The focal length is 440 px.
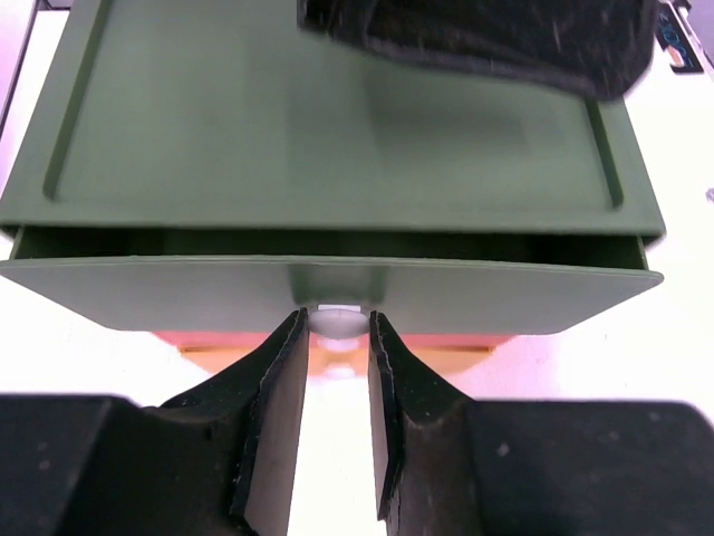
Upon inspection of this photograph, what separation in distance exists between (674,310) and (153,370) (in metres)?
0.407

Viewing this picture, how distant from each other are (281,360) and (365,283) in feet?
0.119

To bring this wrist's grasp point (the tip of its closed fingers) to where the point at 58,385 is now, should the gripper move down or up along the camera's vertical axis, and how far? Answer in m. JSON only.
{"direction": "down", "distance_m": 0.062}

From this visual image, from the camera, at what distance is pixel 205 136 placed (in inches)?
5.17

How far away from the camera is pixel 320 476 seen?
11.49 inches

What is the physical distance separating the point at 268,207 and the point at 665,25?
0.577 meters

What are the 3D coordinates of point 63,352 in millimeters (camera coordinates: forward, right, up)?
(316, -215, -57)

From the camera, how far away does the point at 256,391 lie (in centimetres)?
8.1

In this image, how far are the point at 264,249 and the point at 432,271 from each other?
0.222 feet

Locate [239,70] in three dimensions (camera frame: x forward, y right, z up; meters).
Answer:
(0.142, -0.039, 0.066)

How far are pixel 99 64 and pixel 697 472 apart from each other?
6.91 inches

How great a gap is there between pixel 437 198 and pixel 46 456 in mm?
110

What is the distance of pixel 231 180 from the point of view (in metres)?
0.126

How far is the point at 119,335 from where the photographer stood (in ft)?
1.057

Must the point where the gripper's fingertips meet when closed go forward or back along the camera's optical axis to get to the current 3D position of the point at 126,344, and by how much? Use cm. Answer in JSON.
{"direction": "forward", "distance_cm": 17.0}

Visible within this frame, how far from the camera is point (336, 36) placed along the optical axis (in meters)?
0.072

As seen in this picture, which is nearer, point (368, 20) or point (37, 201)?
point (368, 20)

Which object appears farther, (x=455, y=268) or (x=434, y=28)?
(x=455, y=268)

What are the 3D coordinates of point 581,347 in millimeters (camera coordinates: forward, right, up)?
(334, 173, -56)

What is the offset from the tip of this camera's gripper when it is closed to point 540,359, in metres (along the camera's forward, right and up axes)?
(0.180, 0.145, -0.047)

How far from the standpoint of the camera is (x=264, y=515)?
7.6 centimetres

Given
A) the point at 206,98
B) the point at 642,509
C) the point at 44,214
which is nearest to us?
the point at 642,509

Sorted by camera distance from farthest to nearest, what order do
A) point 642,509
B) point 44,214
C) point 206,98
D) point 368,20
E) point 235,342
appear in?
point 235,342 → point 206,98 → point 44,214 → point 368,20 → point 642,509

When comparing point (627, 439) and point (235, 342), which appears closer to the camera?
point (627, 439)

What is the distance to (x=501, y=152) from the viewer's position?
0.132m

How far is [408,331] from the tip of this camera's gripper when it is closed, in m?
0.032

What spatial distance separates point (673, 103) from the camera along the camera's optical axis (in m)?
0.438
